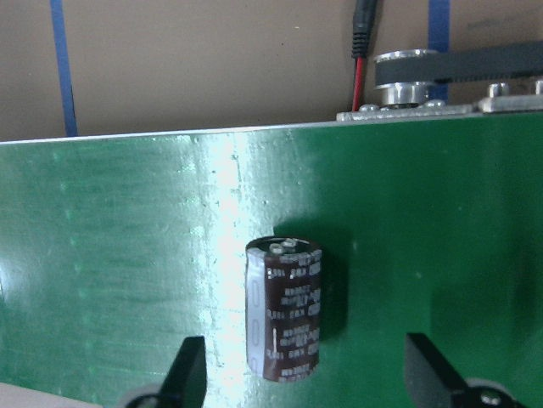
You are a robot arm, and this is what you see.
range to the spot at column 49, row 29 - 27.2 cm.
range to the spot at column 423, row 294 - 16.0 cm.
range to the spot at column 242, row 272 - 18.4 cm.
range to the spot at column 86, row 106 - 27.3 cm.
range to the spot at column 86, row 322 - 22.0 cm.
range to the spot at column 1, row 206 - 22.6 cm.
